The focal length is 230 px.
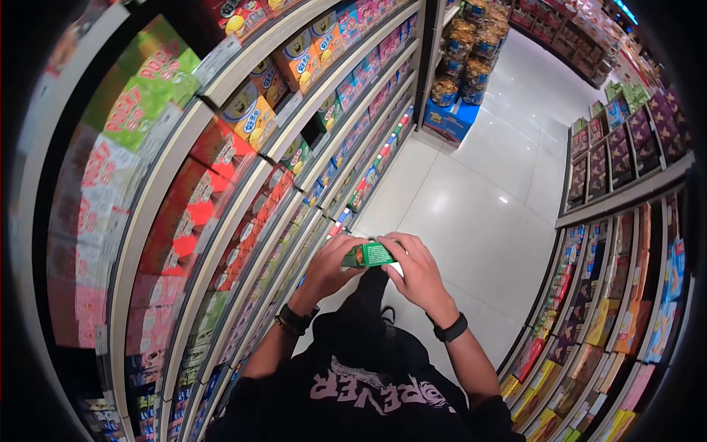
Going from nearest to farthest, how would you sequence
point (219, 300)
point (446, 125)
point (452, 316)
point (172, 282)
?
point (452, 316), point (172, 282), point (219, 300), point (446, 125)

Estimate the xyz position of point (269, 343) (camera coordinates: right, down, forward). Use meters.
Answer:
(-0.154, 0.222, 0.345)

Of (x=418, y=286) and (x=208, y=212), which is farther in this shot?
(x=208, y=212)

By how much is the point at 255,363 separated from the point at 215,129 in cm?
43.0

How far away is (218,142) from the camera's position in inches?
13.88

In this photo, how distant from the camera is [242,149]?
41.4cm

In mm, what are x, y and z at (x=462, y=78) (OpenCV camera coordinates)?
(639, -840, 1043)

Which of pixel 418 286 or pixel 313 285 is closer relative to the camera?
pixel 418 286

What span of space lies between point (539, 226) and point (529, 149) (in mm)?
599

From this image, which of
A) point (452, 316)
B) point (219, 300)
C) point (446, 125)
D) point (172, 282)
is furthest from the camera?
point (446, 125)

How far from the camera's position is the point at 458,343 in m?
0.319

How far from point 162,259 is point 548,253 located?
1.972 metres

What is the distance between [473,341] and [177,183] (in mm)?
591

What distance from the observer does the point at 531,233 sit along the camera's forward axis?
3.979 ft

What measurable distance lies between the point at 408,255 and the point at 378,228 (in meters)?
1.087

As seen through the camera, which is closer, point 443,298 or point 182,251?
point 443,298

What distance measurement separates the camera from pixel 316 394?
0.236m

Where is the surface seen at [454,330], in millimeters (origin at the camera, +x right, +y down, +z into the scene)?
(168, 187, 325)

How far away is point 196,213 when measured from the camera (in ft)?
1.235

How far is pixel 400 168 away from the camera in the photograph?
1435mm

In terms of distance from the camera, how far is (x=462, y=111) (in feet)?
3.777

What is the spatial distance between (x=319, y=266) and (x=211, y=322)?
487 mm

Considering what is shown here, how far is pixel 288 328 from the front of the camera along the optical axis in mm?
359
